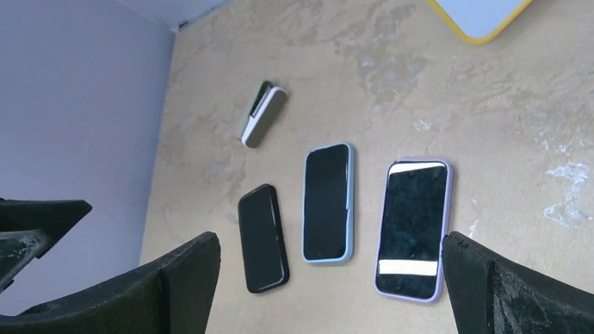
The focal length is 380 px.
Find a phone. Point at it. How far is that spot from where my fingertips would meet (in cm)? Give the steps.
Where the fingertips would meet: pixel (330, 239), depth ≈ 15.0 cm
Phone: pixel (417, 194), depth ≈ 40.4 cm
Ahead = object depth − fingertip depth = 40.4 − 15.0 = 25.4 cm
Right of the fingertips ≈ 9.1 cm
Down from the fingertips ≈ -2.2 cm
Total distance = √(ahead² + right² + down²) = √(25.4² + 9.1² + (-2.2)²) = 27.1 cm
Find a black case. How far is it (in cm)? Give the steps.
Pixel: (258, 210)
Opposite edges: (254, 188), (269, 289)
Span in the image = √((269 − 254)² + (289 − 188)²) = 102 px
True span ≈ 15.4 cm
Distance from the camera = focal length × true span ÷ span in the image = 380 × 15.4 ÷ 102 = 57.4 cm
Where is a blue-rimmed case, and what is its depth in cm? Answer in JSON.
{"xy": [344, 259], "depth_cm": 44.5}
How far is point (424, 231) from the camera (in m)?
0.392
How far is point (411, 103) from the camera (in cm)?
44.4
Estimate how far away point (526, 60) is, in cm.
37.3
